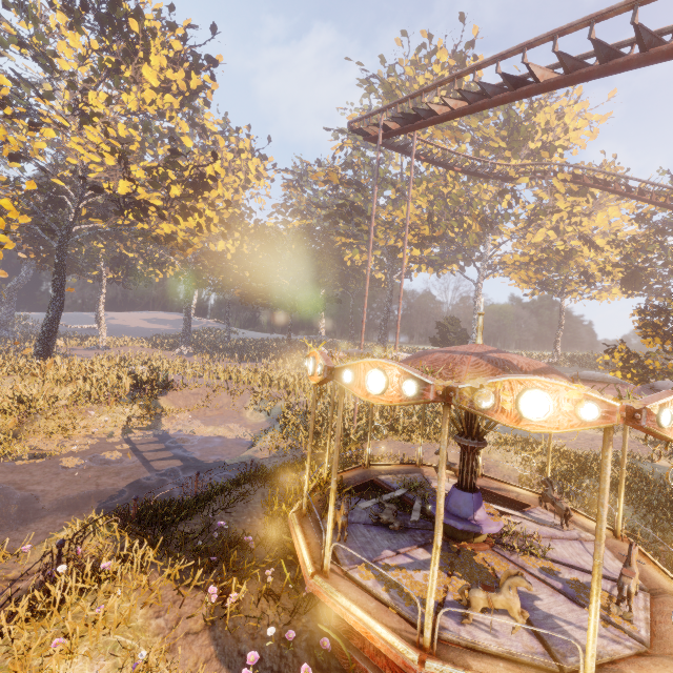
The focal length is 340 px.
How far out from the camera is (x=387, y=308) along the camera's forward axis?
4966 centimetres

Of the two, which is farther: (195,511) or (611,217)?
(611,217)

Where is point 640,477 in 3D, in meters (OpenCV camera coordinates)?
(11.36, 5.28, 12.55)

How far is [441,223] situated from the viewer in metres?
36.8

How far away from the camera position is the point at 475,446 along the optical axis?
7.47 metres

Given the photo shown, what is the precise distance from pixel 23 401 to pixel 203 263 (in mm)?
43241

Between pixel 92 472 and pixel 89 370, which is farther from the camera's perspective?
pixel 89 370

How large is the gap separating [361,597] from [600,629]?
380 centimetres

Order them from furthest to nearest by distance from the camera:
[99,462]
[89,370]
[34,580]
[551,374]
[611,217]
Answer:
[611,217], [89,370], [99,462], [34,580], [551,374]

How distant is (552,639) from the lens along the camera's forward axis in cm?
498

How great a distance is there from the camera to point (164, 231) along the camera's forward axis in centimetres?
3038

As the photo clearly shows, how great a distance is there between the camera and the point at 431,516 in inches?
334

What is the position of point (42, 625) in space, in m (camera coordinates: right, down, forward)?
(-4.76, 4.67, 5.45)

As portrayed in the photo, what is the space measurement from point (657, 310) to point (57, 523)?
86.1ft

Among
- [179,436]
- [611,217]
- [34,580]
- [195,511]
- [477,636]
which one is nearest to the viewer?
[477,636]

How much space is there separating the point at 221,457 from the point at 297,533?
979 cm

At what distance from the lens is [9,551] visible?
823 centimetres

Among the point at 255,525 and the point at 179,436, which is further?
the point at 179,436

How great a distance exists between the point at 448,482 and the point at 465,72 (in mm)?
13942

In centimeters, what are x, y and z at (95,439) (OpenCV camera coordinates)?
(-1177, 500, 1641)

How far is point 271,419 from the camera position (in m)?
21.1

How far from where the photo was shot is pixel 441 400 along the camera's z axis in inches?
174

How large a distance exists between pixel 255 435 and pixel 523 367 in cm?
1588
